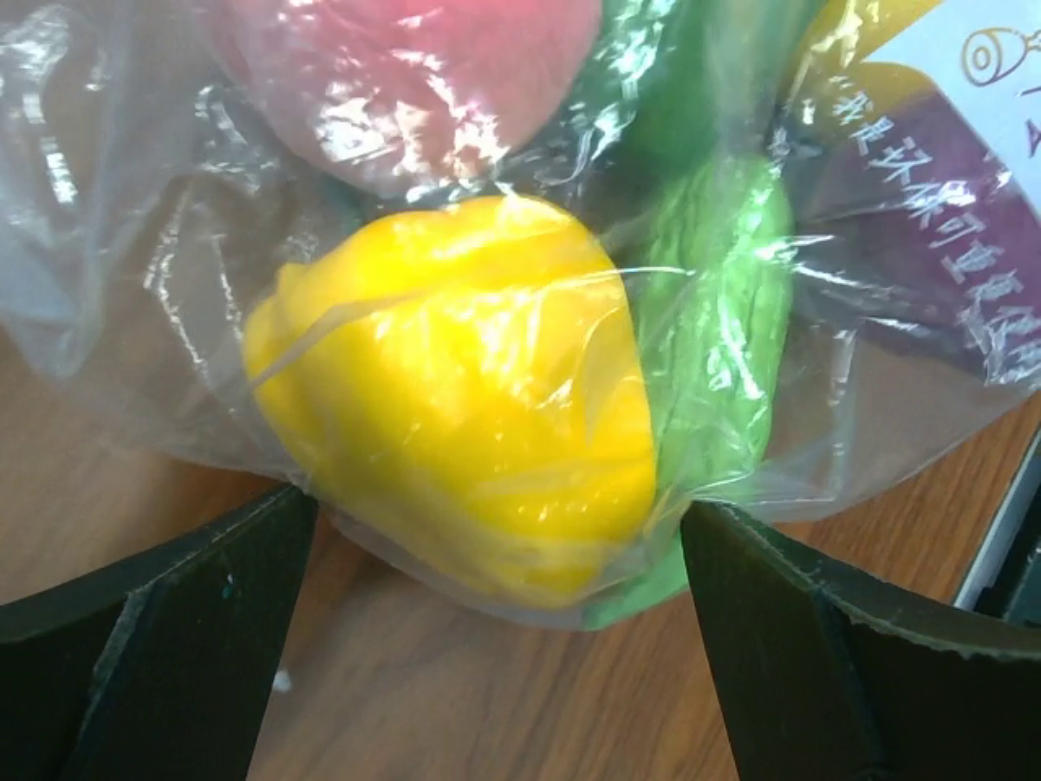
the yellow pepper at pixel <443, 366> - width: 0.08 m
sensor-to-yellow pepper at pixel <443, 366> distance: 0.12 m
